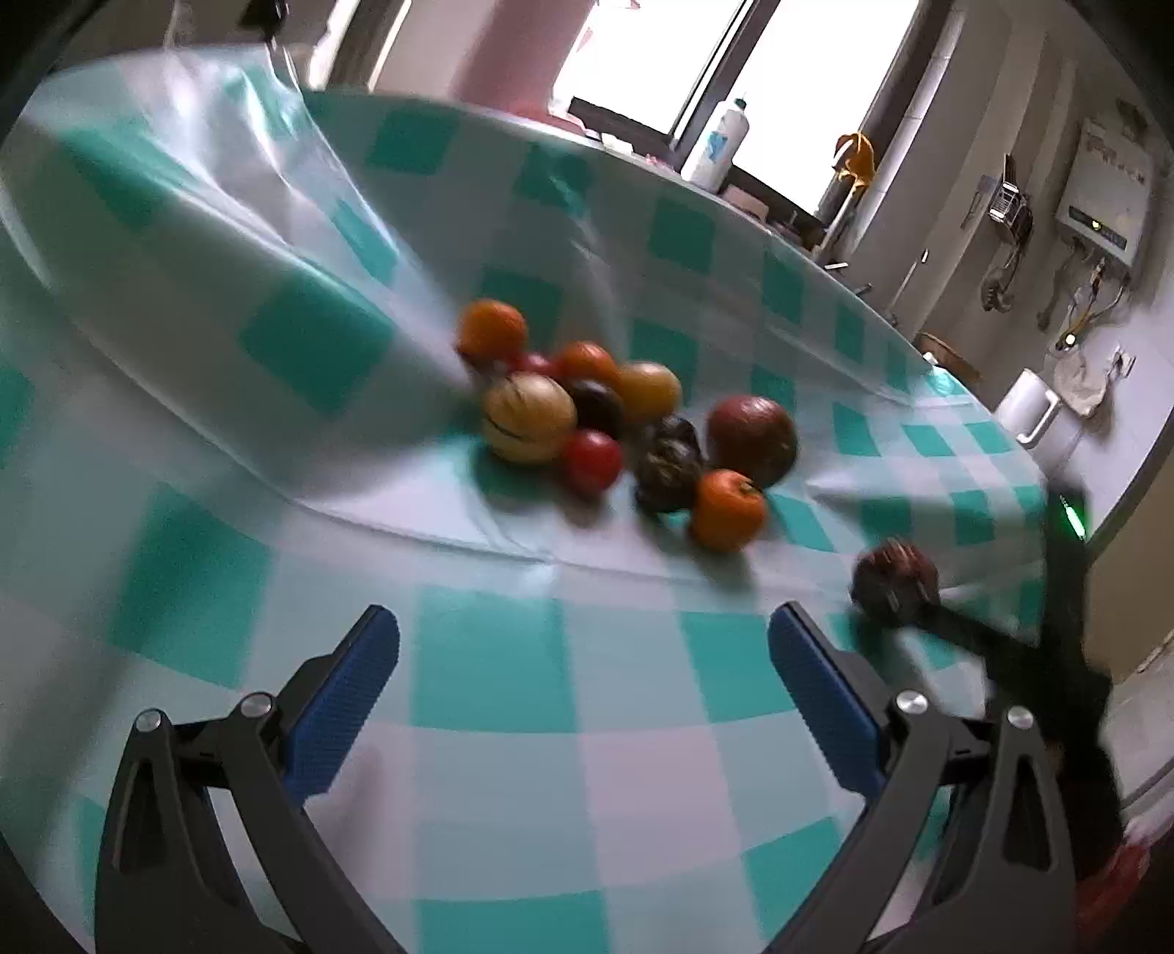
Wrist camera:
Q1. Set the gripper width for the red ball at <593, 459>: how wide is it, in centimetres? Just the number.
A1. 3.1

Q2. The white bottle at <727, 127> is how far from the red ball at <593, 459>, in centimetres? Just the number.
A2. 96.3

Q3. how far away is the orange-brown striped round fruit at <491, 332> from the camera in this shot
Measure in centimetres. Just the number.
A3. 23.6

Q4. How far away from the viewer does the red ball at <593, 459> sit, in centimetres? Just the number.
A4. 22.4

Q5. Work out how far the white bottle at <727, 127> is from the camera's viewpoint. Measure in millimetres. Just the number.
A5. 726

